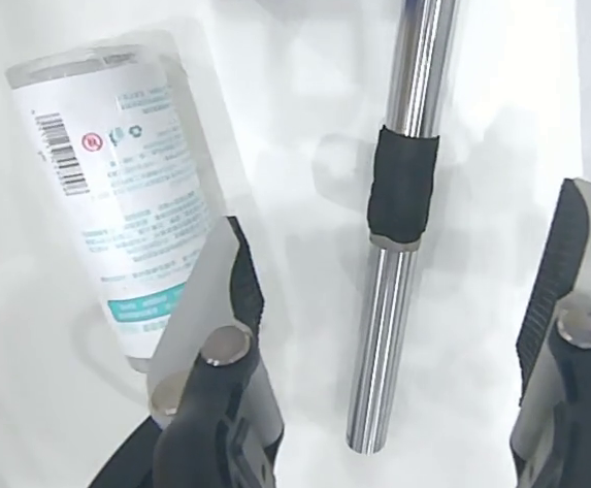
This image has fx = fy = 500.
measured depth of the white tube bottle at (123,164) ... 5.7in.
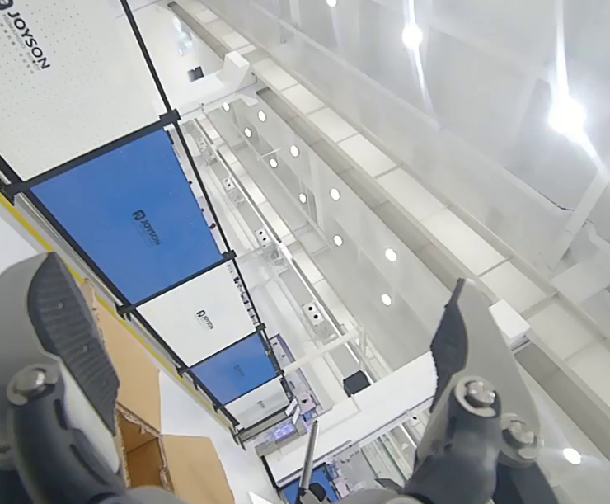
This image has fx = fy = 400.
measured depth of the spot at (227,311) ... 144.5in.
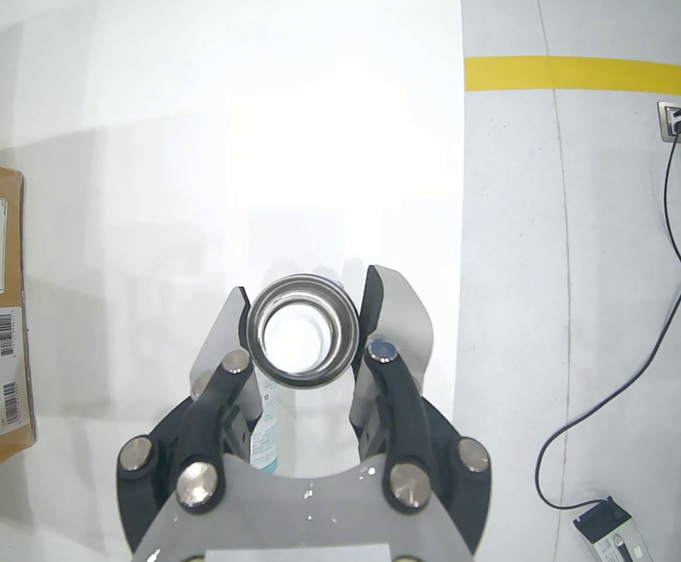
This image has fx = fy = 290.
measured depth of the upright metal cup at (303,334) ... 3.7in.
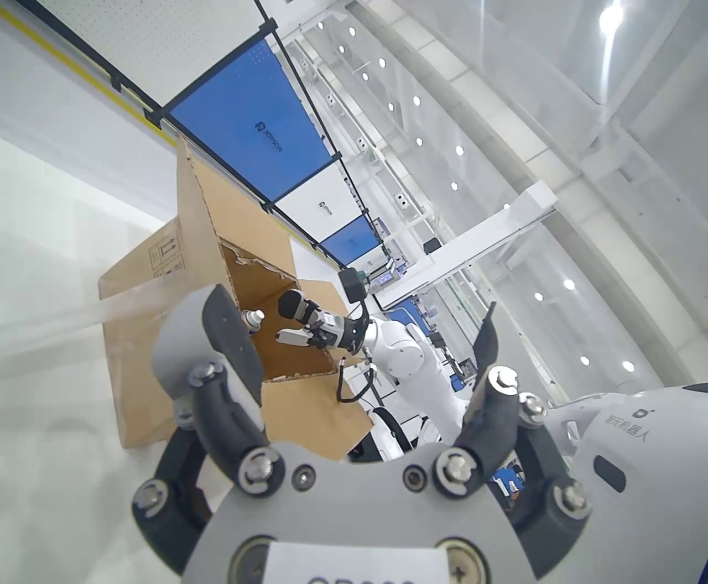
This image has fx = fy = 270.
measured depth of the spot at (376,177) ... 246.8in.
